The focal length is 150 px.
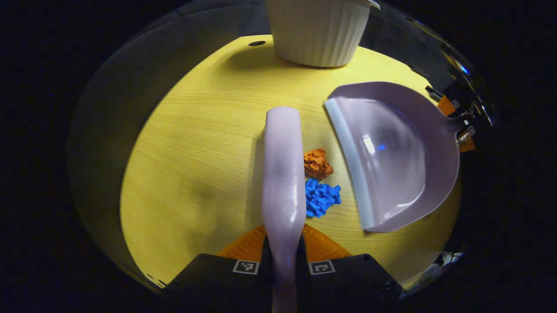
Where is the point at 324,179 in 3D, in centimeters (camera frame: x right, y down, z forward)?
(5.4, 3.1, 16.3)

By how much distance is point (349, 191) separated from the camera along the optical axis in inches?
6.21

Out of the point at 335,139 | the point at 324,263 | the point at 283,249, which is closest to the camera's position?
the point at 324,263

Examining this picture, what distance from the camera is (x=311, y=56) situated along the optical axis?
8.26 inches

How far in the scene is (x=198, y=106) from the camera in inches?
8.24

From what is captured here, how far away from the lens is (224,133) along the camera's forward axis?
18.8 centimetres

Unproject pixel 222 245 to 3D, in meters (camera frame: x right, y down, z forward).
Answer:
(-0.071, 0.125, 0.139)

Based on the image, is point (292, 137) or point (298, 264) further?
point (292, 137)

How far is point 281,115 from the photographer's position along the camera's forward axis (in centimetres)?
14.0

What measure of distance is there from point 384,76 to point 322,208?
363mm

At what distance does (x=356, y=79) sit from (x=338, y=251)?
310 millimetres

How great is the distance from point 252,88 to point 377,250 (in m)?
0.34

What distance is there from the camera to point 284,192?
0.11m

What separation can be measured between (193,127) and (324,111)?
0.20m

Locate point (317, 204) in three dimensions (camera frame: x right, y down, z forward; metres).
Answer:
(0.039, 0.055, 0.137)

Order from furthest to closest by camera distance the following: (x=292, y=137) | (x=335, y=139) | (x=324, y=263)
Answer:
(x=335, y=139) → (x=292, y=137) → (x=324, y=263)

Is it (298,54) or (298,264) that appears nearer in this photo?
(298,264)

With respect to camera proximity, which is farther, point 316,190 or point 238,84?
point 238,84

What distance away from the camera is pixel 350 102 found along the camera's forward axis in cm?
19.1

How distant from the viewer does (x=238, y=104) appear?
203mm

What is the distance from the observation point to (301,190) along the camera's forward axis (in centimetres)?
11.0

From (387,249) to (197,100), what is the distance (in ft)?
1.37

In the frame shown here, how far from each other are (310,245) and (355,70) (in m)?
0.35
